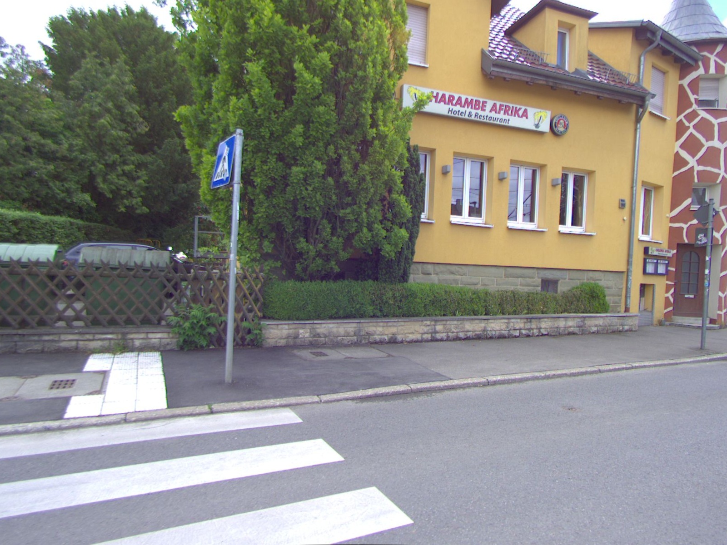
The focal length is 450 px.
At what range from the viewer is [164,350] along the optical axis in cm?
653

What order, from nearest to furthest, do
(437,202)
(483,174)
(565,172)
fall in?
(437,202)
(483,174)
(565,172)

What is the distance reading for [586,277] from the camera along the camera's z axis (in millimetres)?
12098

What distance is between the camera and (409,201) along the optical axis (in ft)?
28.9

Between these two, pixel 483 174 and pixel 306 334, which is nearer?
pixel 306 334

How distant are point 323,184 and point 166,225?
65.3ft

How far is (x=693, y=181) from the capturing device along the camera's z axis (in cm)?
1391

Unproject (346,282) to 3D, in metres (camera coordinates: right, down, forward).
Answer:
(-0.31, 0.19, 8.28)

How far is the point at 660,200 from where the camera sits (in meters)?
13.6

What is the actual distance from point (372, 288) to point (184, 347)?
11.7ft

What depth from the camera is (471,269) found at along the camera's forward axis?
35.9 feet

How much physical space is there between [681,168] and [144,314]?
49.5 ft

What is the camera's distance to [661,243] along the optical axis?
13.8m

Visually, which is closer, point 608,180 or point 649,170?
point 608,180

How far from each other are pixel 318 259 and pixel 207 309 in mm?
2026

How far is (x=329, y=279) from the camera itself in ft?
27.0

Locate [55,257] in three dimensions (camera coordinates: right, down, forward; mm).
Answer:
(-4490, -211, 6472)

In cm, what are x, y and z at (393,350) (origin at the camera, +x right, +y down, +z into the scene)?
(49, 125, 749)

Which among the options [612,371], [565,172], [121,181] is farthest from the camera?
[121,181]

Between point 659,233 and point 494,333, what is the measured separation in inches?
299

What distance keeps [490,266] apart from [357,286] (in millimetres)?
4239

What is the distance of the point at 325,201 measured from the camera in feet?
24.3
